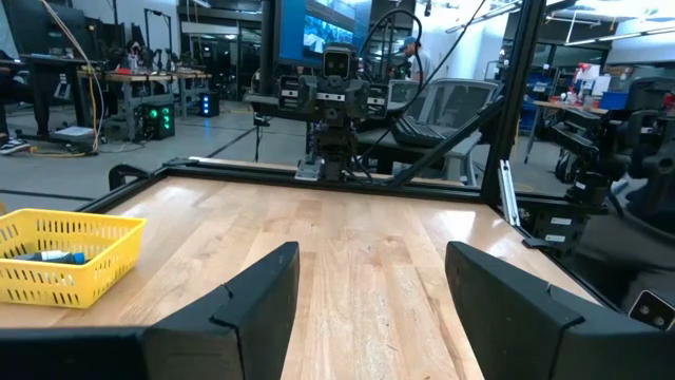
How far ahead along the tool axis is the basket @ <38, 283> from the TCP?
Approximately 17.3 cm.
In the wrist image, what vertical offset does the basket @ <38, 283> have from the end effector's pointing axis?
Down by 13.3 cm.
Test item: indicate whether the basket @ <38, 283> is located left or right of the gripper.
Left.
